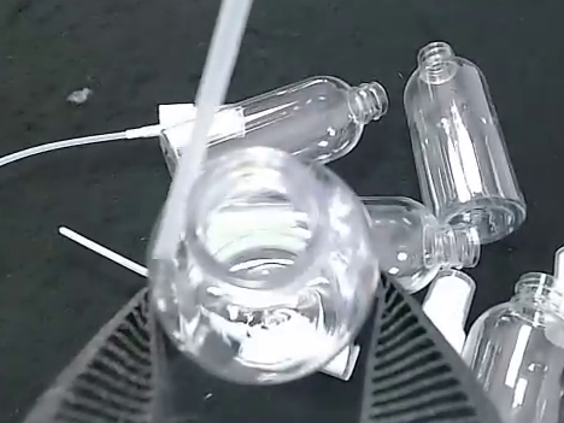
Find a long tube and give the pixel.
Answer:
(201, 127)

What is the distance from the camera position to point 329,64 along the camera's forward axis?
11.80 inches

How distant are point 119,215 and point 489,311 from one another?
0.545 feet

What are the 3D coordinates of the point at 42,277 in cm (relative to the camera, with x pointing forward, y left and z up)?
(24.0, 10.3, -2.9)

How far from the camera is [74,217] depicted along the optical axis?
0.834 ft

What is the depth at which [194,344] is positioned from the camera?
0.402ft

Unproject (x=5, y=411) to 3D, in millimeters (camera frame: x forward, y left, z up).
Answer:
(214, 106, -76)

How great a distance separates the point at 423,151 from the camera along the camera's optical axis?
0.25 metres

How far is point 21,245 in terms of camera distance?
248 millimetres

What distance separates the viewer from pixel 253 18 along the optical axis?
1.045 ft

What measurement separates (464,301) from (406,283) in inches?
1.00

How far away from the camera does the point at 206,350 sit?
0.402 feet

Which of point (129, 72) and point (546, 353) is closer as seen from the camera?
point (546, 353)

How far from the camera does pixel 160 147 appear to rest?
27.2 cm

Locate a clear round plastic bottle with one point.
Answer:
[269, 262]

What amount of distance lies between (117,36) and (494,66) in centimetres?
21.3

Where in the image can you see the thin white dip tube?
(221, 46)

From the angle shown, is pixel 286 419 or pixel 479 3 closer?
pixel 286 419
